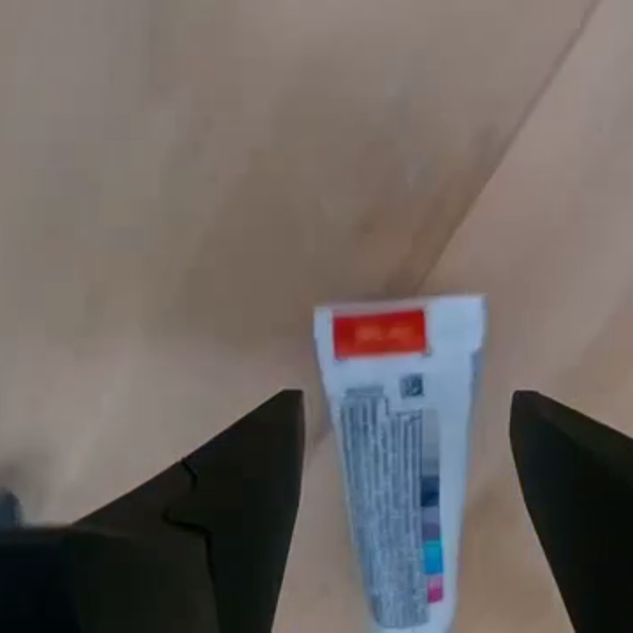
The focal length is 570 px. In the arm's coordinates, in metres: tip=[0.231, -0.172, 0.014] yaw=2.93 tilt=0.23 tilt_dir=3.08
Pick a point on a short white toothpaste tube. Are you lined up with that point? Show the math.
Short white toothpaste tube: pixel (392, 459)
Spot straight below the gripper: (375, 365)
Gap right in the picture ≈ -0.001 m
Gap up in the picture ≈ -0.016 m
Picture right, in the arm's axes = (cos(yaw), sin(yaw)) = (cos(2.93), sin(2.93)) = (-0.978, 0.210)
Picture up, in the arm's axes = (-sin(yaw), cos(yaw)) = (-0.210, -0.978)
Move = gap right × picture right + gap up × picture up = -0.001 × (-0.978, 0.210) + (-0.016) × (-0.210, -0.978) = (0.004, 0.015) m
Goal = tip + move = (0.231, -0.172) + (0.004, 0.015) = (0.235, -0.157) m
Distance to move = √(0.004² + 0.015²) = 0.016 m
Lined up (within 0.02 m)? 0.016 < 0.02, so yes
